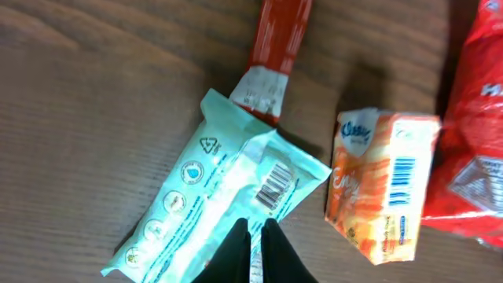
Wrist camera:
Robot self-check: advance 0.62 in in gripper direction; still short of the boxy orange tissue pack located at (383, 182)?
Yes

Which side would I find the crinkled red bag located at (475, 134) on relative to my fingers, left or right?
In this image, the crinkled red bag located at (475, 134) sits on the gripper's right.

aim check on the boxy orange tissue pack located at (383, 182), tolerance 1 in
No

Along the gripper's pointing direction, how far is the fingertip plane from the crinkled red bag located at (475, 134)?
The remaining forward travel before the fingers are even with the crinkled red bag located at (475, 134) is 0.056 m.

